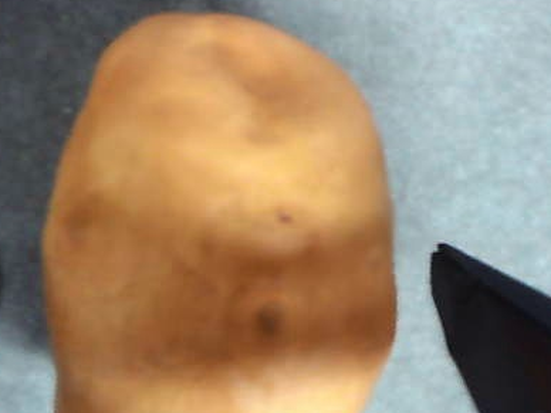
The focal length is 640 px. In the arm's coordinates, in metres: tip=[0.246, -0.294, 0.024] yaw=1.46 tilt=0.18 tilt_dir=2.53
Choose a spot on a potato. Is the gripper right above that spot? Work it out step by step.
Potato: pixel (220, 251)
Going straight down, the gripper lands at: (216, 268)
Gap right in the picture ≈ -0.002 m
Gap up in the picture ≈ 0.018 m
Picture right, in the arm's axes = (cos(yaw), sin(yaw)) = (cos(1.46), sin(1.46)) = (0.111, 0.994)
Picture up, in the arm's axes = (-sin(yaw), cos(yaw)) = (-0.994, 0.111)
Move = gap right * picture right + gap up * picture up = -0.002 * (0.111, 0.994) + 0.018 * (-0.994, 0.111) = (-0.018, 0.000) m
New position = tip + move = (0.246, -0.294) + (-0.018, 0.000) = (0.228, -0.294) m
Distance to move = sqrt((-0.018)^2 + 0.000^2) = 0.018 m
Lined up (within 0.02 m)? 0.018 < 0.02, so yes
